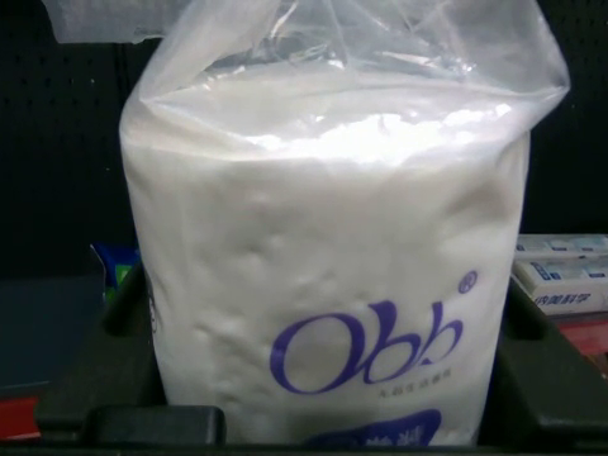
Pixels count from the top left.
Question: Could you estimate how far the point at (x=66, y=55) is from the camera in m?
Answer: 0.450

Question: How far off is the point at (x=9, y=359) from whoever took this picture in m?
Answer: 0.357

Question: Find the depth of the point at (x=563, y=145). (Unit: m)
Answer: 0.760

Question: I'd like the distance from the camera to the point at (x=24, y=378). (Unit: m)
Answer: 0.344

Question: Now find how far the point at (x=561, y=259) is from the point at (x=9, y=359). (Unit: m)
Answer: 0.576

